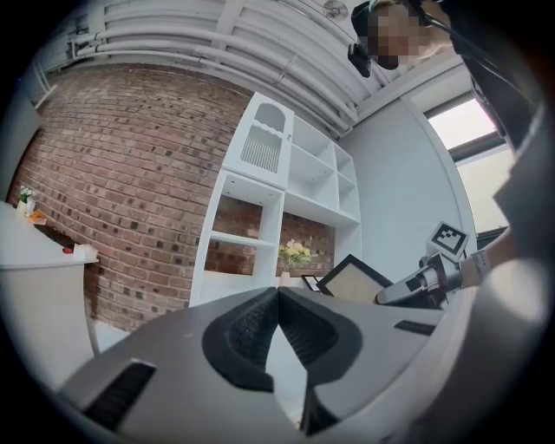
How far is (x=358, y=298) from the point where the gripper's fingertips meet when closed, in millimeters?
192

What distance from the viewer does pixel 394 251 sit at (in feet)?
2.796

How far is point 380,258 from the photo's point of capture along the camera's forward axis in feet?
3.085

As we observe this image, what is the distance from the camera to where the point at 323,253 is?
1079mm

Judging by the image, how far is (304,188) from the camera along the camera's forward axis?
0.993 meters

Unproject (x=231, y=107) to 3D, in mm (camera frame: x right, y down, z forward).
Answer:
(-397, -974, 879)

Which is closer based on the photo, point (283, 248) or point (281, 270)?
point (283, 248)

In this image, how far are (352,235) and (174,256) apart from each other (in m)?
1.172

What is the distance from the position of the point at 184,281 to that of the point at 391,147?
201.7cm

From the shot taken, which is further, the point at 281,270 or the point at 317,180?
the point at 317,180

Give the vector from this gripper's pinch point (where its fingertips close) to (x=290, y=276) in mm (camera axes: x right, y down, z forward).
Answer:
(87, 342, 770)

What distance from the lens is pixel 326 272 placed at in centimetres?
106.6

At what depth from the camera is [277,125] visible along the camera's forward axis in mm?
654

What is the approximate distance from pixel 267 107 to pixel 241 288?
40.75 inches

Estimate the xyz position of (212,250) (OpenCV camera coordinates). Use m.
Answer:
(-0.353, 0.163, 0.665)

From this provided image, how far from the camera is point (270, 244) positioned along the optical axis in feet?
1.674

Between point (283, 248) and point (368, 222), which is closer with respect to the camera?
point (283, 248)

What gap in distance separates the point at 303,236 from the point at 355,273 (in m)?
0.764

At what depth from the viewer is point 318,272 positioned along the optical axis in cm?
101.9

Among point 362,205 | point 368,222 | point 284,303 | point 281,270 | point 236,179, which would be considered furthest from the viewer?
point 362,205

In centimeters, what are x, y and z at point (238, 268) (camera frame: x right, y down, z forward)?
(-22.7, 27.7, 71.3)

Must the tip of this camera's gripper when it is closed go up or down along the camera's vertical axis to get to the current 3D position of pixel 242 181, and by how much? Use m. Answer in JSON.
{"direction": "up", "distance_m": 0.215}

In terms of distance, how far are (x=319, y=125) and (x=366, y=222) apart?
1328 mm

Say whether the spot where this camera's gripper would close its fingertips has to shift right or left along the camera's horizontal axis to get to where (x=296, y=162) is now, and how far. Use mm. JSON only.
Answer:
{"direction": "right", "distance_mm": 117}

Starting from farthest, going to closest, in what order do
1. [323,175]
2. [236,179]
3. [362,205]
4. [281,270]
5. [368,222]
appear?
[362,205], [368,222], [323,175], [281,270], [236,179]

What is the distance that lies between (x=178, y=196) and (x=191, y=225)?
17.9cm

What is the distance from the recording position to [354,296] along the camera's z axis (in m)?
0.207
